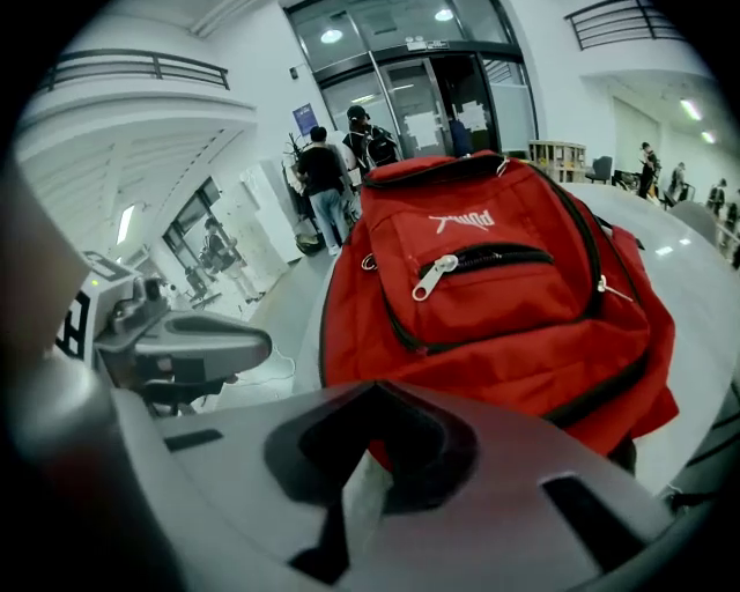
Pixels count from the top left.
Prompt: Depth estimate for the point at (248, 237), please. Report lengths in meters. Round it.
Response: About 2.42 meters

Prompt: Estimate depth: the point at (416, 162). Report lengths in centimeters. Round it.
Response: About 19 centimeters

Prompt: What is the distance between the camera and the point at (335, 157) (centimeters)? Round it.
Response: About 195 centimeters

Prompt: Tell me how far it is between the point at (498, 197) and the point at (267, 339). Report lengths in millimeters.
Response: About 284 millimeters

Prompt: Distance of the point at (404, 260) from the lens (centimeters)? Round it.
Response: About 16 centimeters

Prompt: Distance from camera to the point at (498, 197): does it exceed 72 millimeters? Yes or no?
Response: Yes

